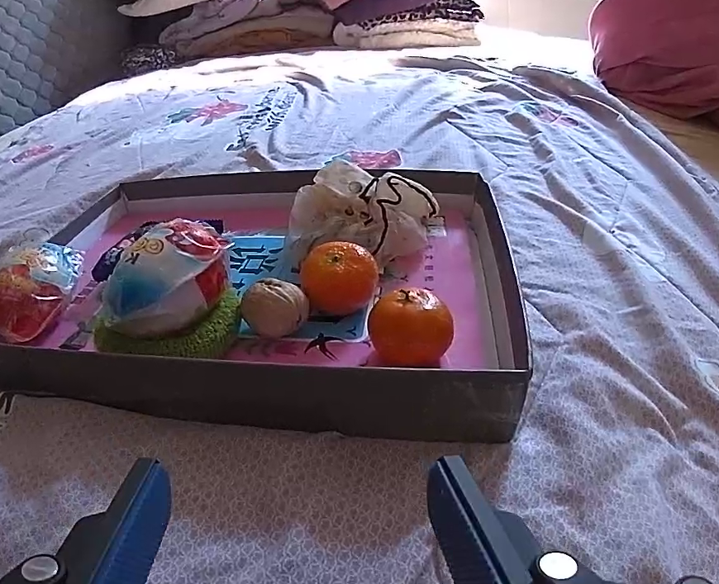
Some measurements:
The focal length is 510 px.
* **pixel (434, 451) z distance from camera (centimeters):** 19.4
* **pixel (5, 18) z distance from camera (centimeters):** 80.7
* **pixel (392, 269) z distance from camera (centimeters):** 30.6
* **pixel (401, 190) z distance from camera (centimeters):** 31.3
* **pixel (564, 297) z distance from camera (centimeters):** 27.7
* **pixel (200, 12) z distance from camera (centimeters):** 116.9
